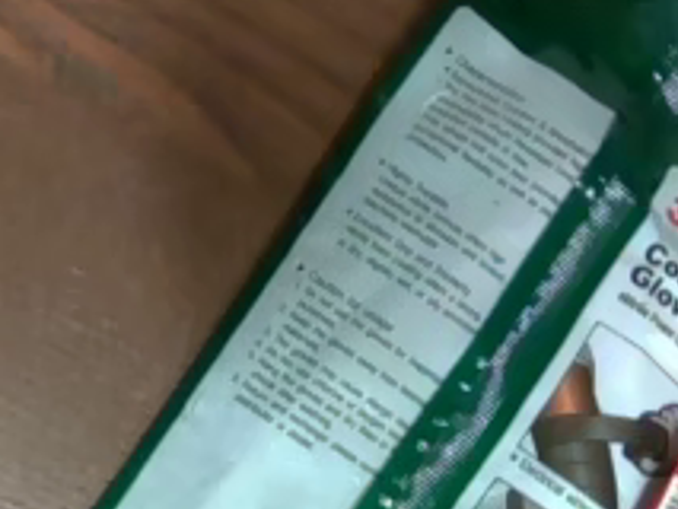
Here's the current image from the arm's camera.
Q1. Work out how far the point at [590, 30] is from the camera's viewpoint. In inches, please.
A1. Somewhere near 11.1 in.

Q2. At what distance from the camera does the point at [113, 4] appear in inches?
A2. Looks like 10.7 in.

Q3. Let me know the depth of the point at [619, 11]. In inches, please.
A3. About 11.2 in.

Q4. is the camera less than 30 in away from the point at [393, 90]
Yes or no?
A4. yes

Q5. distance from camera to the point at [154, 252] in inches?
A5. Maybe 10.6 in.

Q6. Is the separation between the point at [606, 90] and the camera under 5 in? Yes or no?
A6. no

